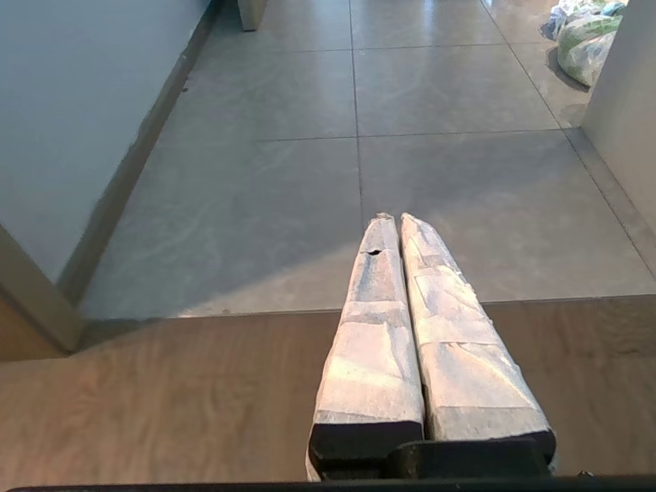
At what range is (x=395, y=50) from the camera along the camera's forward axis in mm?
1705

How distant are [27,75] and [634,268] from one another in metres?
1.26

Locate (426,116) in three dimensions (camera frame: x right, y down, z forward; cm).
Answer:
(30.7, -40.2, 136.5)

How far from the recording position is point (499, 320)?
84.2 centimetres

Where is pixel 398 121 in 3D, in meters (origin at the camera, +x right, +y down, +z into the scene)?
(0.216, -0.382, 1.356)

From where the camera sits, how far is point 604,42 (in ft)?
4.54

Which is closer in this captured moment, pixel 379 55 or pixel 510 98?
pixel 510 98

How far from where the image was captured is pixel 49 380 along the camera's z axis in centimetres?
83.2

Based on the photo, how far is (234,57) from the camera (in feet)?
5.69

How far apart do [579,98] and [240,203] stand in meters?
1.13

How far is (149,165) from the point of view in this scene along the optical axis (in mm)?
1269

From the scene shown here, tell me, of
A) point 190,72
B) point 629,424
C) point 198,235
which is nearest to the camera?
point 629,424

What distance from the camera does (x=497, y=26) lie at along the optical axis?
1.82m

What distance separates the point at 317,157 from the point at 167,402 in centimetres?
73.8

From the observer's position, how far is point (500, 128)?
129.4 cm

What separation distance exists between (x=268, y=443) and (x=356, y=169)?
0.73 meters

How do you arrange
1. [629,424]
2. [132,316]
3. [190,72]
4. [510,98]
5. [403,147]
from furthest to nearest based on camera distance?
[190,72], [510,98], [403,147], [132,316], [629,424]

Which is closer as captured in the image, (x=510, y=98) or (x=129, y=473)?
(x=129, y=473)

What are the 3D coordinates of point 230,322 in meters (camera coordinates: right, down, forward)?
(-0.190, 0.150, 0.888)

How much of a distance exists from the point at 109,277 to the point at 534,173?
1.06 m

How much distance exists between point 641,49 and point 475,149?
44.1 centimetres

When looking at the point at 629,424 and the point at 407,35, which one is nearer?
the point at 629,424

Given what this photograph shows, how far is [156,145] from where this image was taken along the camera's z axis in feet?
4.39
